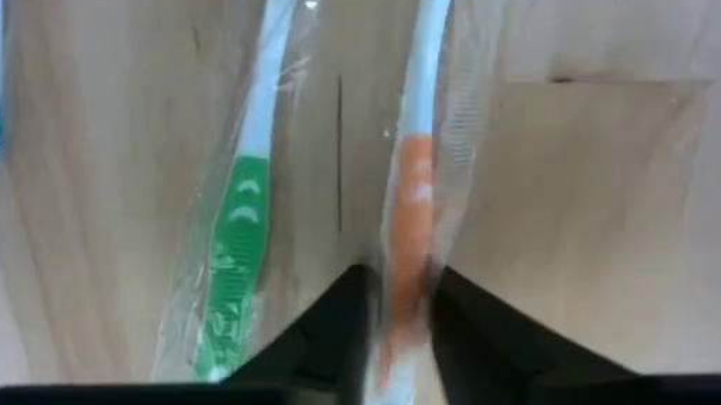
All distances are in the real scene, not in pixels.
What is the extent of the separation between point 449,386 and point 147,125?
80 mm

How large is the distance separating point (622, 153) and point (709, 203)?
2.3 cm

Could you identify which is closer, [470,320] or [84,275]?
[470,320]

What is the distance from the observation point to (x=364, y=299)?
0.086 metres

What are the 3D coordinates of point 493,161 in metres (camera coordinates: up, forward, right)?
(0.008, 0.093, 0.027)

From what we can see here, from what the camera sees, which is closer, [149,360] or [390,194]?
[390,194]

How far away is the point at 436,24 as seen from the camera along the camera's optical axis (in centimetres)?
8.2

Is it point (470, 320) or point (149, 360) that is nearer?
point (470, 320)

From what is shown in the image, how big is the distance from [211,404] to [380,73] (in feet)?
0.222

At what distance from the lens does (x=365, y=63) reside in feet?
0.281

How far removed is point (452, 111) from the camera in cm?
8.8

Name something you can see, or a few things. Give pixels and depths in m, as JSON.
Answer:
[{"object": "orange-handled wrapped toothbrush", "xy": [410, 229], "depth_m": 0.093}]

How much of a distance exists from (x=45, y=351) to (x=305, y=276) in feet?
0.237

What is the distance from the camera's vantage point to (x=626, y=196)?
0.098 meters

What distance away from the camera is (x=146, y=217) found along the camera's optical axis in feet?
0.321

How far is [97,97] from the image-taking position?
91mm

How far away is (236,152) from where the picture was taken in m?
0.090

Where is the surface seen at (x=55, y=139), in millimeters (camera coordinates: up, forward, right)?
(13, 94, -63)
